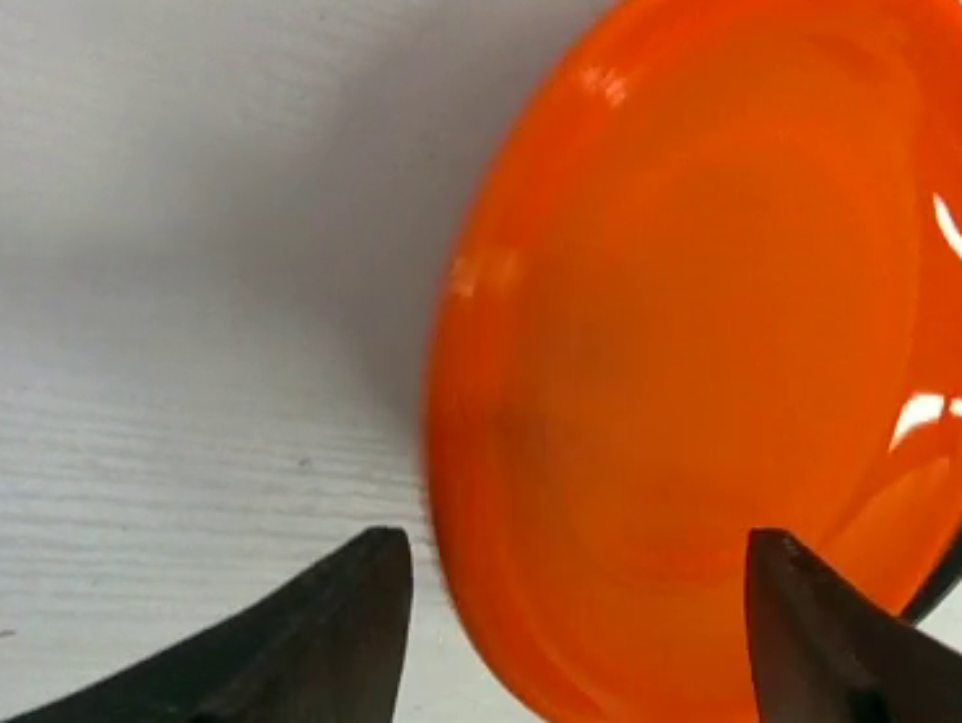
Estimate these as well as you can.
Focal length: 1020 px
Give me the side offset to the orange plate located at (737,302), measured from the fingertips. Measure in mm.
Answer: 31 millimetres right
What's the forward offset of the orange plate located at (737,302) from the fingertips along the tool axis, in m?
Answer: approximately 0.072 metres
